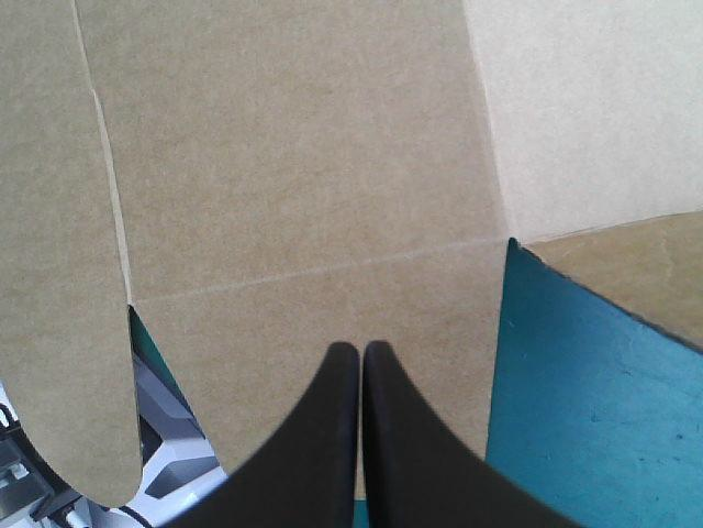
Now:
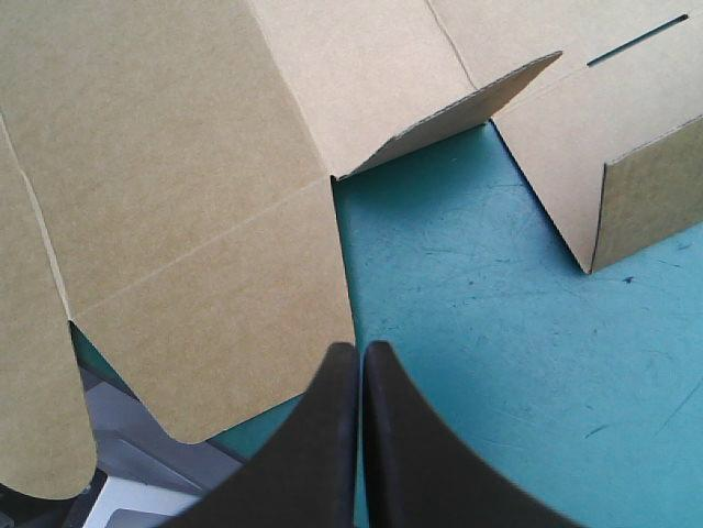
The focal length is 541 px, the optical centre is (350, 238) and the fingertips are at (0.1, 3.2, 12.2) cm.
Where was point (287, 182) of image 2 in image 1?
[439, 227]
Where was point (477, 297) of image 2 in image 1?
[681, 459]
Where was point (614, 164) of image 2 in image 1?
out of view
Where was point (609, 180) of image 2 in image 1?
out of view
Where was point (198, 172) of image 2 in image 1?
[313, 167]
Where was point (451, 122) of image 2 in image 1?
out of view
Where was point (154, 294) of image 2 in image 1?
[231, 310]
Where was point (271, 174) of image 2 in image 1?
[418, 207]
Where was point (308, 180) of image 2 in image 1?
[472, 235]
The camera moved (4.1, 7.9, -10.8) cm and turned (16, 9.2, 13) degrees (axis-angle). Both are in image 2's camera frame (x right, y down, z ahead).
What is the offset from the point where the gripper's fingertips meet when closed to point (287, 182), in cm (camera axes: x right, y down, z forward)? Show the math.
In image 1: (439, 227)
Lens distortion: small
Without the rotation = (439, 227) rotated by (-16, -9.2, -13) degrees = (365, 369)
Parallax in y = 369 − 182 = 187 px
Pixels from centre = 369 − 238 = 131 px
Depth = (focal length × move down − pixels from centre × move ahead) / parallax = (541 × 7.9 − 131 × (-10.8)) / 187 = (4273.9 − (-1414.8)) / 187 = 5688.7 / 187 = 30.4 cm
Right of the camera = (x − centre x) × depth / focal length = (287 − 350) × 30.4 / 541 = -3.5 cm
Down from the camera = (y − centre y) × depth / focal length = (182 − 238) × 30.4 / 541 = -3.1 cm
Offset = (right, down, depth) − fingertips = (-3.5, -3.1, 30.4) − (0.1, 3.2, 12.2) = (-3.6, -6.3, 18.2) cm
Is that point where the fingertips would close? no
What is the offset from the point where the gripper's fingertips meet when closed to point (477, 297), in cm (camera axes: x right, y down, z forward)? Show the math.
In image 1: (681, 459)
Lens distortion: small
Without the rotation = (681, 459) rotated by (-16, -9.2, -13) degrees = (667, 548)
Parallax in y = 548 − 297 = 251 px
Pixels from centre = 548 − 238 = 310 px
Depth = (focal length × move down − pixels from centre × move ahead) / parallax = (541 × 7.9 − 310 × (-10.8)) / 251 = (4273.9 − (-3348)) / 251 = 7621.9 / 251 = 30.4 cm
Right of the camera = (x − centre x) × depth / focal length = (477 − 350) × 30.4 / 541 = 7.1 cm
Down from the camera = (y − centre y) × depth / focal length = (297 − 238) × 30.4 / 541 = 3.3 cm
Offset = (right, down, depth) − fingertips = (7.1, 3.3, 30.4) − (0.1, 3.2, 12.2) = (7.0, 0.1, 18.2) cm
Is that point where the fingertips would close? no
